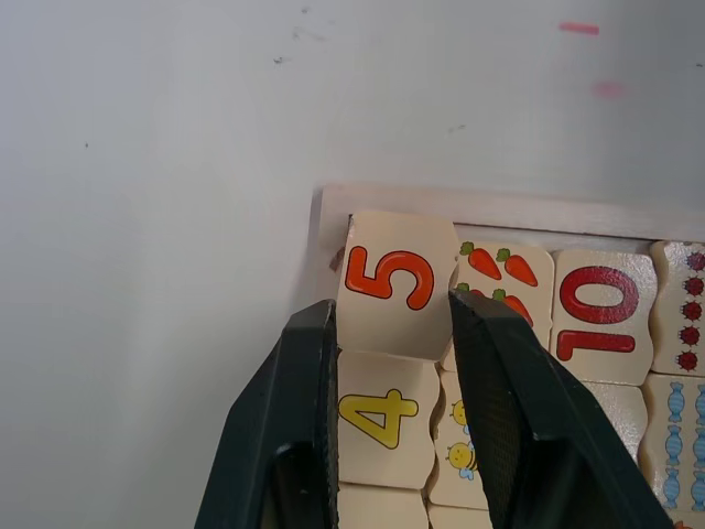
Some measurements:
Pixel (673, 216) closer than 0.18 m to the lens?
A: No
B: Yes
B
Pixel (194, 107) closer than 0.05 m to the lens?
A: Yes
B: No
B
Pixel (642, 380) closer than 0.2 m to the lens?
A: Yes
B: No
A
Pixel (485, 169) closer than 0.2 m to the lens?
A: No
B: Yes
B
